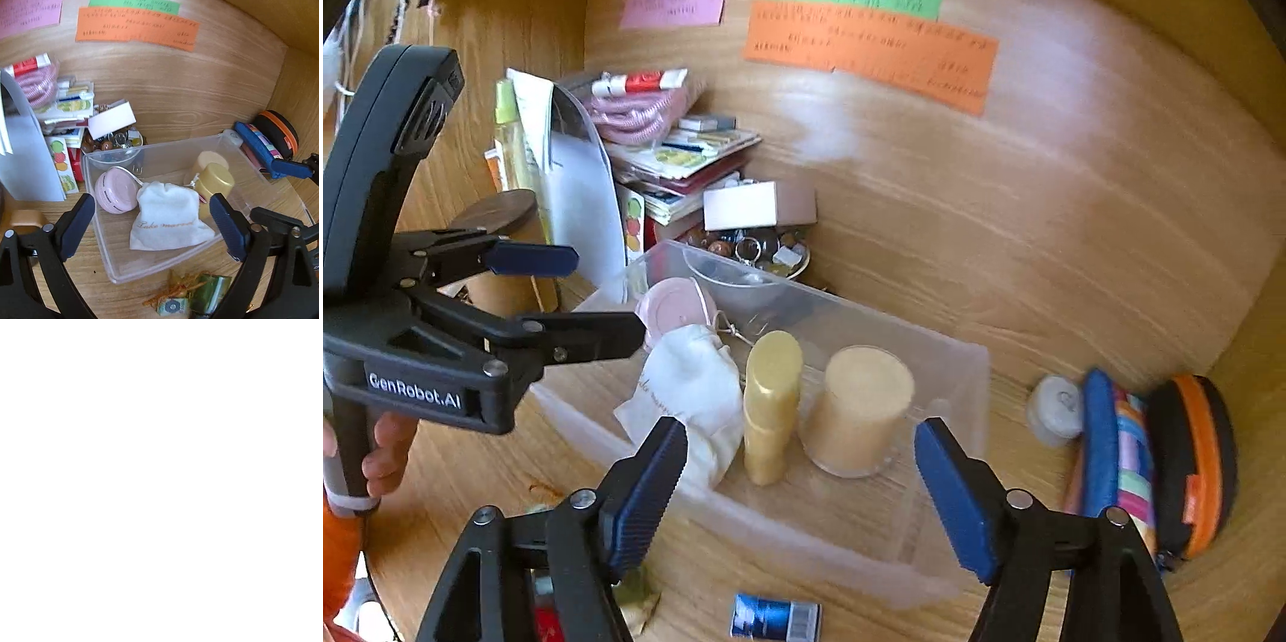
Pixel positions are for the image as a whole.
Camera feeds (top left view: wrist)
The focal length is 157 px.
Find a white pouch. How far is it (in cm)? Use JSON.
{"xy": [168, 222], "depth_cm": 16.7}
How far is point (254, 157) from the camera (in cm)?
34.6
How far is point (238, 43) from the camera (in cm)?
24.1
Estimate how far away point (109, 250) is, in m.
0.175
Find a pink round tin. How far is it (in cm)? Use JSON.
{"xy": [115, 189], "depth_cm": 18.5}
